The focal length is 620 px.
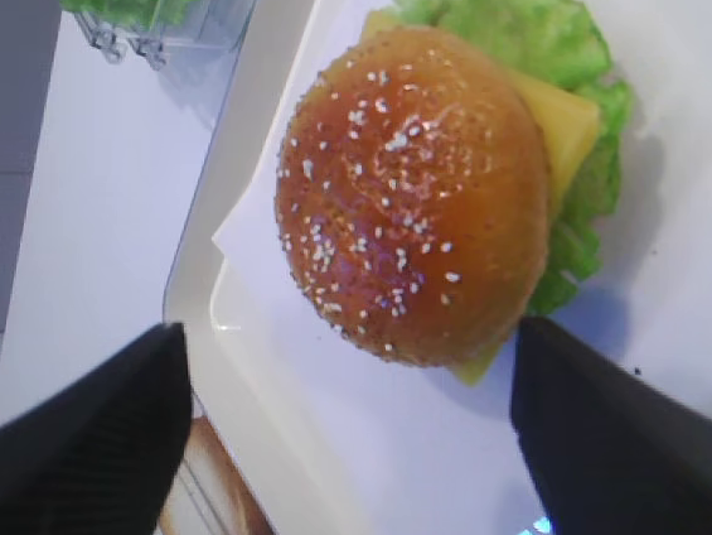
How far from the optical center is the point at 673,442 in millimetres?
75

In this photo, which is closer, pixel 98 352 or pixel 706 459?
pixel 706 459

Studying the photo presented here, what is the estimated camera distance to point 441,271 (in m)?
0.145

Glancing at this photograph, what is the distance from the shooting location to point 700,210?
0.170 meters

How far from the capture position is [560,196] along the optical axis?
0.490 feet

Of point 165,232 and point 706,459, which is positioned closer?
point 706,459

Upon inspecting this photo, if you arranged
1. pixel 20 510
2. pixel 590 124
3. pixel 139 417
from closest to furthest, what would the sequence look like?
pixel 20 510
pixel 139 417
pixel 590 124

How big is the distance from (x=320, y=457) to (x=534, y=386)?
208mm

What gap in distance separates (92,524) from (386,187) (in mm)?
95

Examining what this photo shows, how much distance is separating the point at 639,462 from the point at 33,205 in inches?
24.79

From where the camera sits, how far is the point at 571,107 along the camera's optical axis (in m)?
0.145

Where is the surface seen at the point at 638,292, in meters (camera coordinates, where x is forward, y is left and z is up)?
(0.184, -0.083, -0.007)

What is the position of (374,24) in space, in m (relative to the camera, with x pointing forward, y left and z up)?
(0.189, -0.006, 0.075)

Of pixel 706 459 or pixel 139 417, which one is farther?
pixel 139 417

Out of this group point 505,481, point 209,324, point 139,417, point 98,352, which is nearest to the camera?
point 139,417

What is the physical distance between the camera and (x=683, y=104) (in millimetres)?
171

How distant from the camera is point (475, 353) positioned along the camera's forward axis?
0.533 ft

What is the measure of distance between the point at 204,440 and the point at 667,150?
27.3 cm

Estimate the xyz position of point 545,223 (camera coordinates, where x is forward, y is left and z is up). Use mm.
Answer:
(147, -45, 10)

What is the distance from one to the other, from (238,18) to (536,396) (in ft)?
0.886

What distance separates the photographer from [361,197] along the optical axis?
154 mm

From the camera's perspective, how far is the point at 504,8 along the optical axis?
0.593 ft

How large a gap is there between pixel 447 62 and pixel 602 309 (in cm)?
9.3
